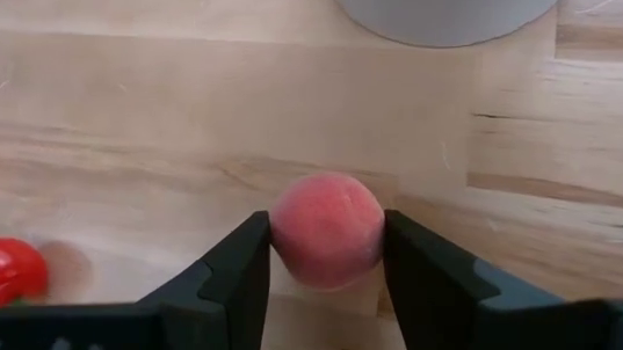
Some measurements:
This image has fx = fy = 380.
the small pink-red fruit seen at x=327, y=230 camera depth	9 cm
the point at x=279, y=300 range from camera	12 cm
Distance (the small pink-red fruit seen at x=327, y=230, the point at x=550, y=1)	11 cm
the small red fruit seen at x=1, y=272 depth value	12 cm
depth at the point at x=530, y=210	11 cm
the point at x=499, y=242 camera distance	11 cm
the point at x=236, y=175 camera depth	14 cm
